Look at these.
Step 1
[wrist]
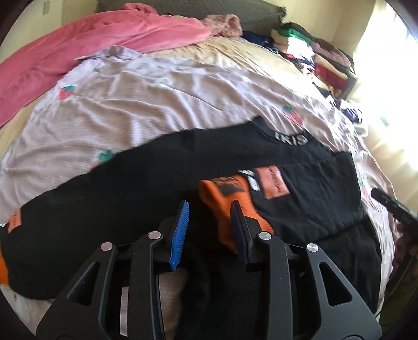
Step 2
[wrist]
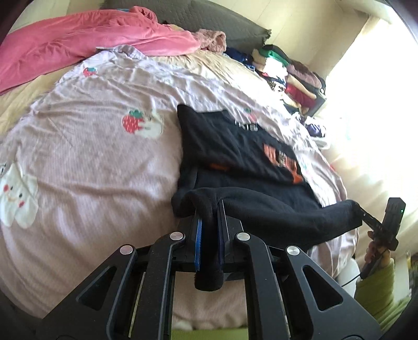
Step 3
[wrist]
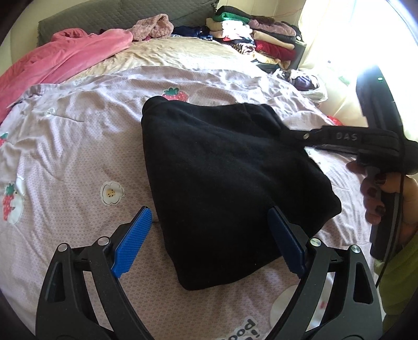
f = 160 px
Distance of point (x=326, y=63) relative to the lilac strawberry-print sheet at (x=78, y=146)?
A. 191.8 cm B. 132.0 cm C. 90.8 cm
A
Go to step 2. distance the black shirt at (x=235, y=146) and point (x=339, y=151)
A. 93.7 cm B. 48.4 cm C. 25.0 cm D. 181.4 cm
D
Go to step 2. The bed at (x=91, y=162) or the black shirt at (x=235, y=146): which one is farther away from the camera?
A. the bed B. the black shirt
B
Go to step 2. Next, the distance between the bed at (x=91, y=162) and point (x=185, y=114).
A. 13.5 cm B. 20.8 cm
B
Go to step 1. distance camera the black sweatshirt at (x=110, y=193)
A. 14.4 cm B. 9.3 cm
A
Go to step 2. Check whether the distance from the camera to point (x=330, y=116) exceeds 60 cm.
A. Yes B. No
A
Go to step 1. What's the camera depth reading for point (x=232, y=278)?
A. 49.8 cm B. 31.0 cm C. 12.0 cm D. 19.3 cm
C
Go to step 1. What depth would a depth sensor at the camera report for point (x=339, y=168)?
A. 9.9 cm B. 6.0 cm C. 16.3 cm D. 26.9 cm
D
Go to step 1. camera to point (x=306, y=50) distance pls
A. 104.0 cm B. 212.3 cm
A
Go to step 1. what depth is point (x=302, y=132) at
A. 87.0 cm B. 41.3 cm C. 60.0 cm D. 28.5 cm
D
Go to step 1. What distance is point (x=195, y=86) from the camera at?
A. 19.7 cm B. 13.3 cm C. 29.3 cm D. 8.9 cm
C
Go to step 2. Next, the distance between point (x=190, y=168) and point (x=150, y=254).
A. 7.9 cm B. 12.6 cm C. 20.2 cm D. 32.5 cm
C
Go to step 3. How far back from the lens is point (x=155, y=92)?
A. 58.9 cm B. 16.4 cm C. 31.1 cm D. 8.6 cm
C
